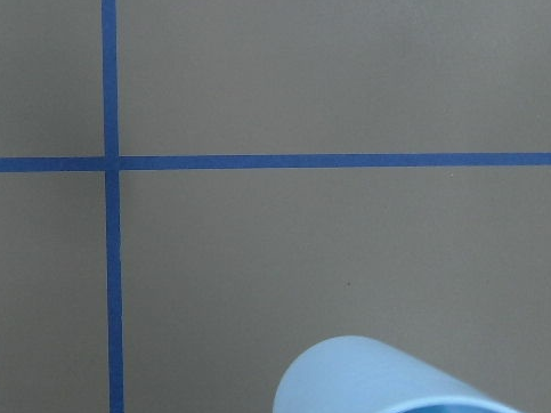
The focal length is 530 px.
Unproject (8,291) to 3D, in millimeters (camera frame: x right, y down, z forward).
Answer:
(-190, 61, 367)

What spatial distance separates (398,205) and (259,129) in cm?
12.4

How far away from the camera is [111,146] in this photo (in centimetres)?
37.9

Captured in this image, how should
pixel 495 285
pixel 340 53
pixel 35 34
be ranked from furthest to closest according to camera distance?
pixel 495 285
pixel 340 53
pixel 35 34

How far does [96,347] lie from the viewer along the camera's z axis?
1.243 ft

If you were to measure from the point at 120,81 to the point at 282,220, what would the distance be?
0.518 ft

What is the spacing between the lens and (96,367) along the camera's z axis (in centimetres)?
37.9

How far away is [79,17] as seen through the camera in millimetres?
373

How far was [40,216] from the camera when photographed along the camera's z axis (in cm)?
37.0

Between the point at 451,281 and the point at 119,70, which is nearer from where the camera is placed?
the point at 119,70

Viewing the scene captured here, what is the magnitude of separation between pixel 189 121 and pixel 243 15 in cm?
9.0

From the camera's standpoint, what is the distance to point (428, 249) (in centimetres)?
42.4

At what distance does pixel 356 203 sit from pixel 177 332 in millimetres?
167

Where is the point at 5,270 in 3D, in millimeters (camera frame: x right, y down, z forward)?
(-192, 46, 366)

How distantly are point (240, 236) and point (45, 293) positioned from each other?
0.481 feet

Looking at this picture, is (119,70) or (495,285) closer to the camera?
(119,70)

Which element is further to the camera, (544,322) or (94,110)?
(544,322)

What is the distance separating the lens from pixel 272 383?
403 mm

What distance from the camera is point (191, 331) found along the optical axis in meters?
0.391

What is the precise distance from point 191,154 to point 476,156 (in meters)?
0.225

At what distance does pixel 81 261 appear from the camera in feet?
1.233

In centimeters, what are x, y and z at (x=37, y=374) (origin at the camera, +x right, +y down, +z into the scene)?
(-17.1, 12.1, 37.1)

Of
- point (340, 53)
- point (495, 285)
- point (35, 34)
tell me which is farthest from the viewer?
point (495, 285)
